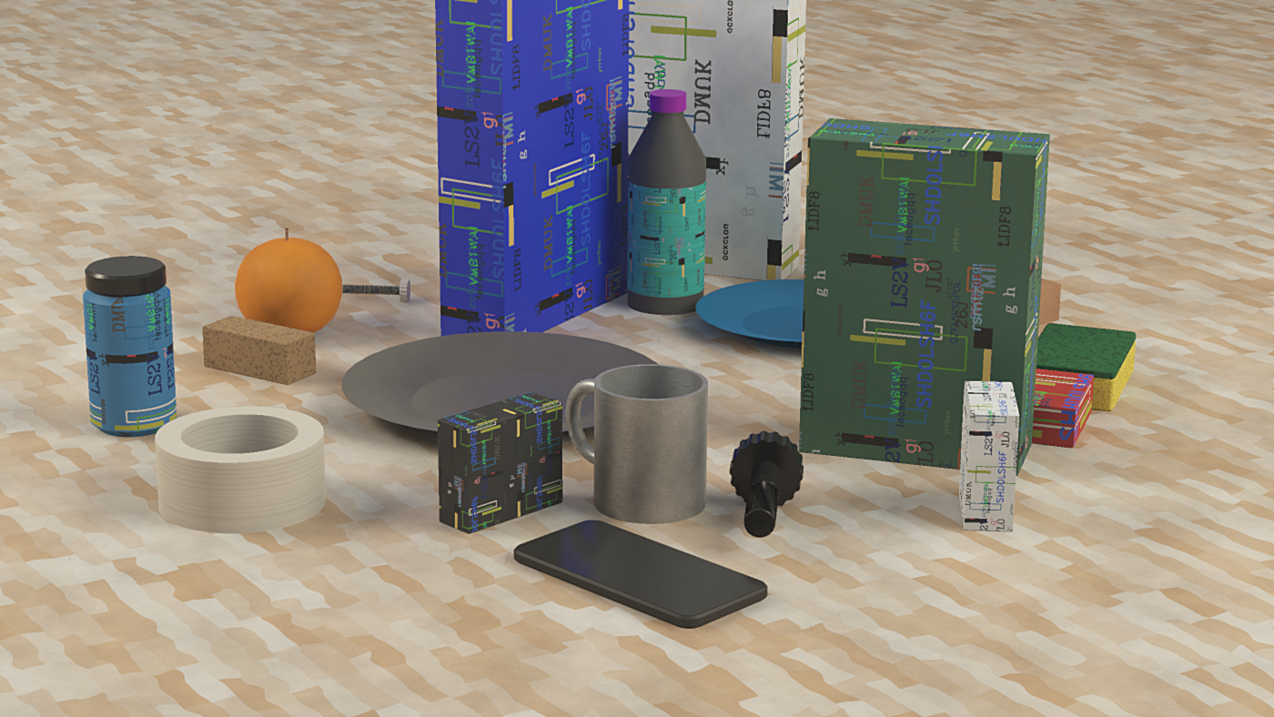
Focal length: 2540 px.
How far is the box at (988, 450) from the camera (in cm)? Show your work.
Physical size ~ 9.7 cm
Endpoints: (985, 531), (992, 382)
Size in pixels = sqrt((992 - 985)**2 + (531 - 382)**2) = 149 px
Depth = focal length * physical size / size in pixels = 2540 * 9.7 / 149 = 165.4 cm
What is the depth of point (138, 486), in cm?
168.9
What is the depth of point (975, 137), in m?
1.694
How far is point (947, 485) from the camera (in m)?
1.702
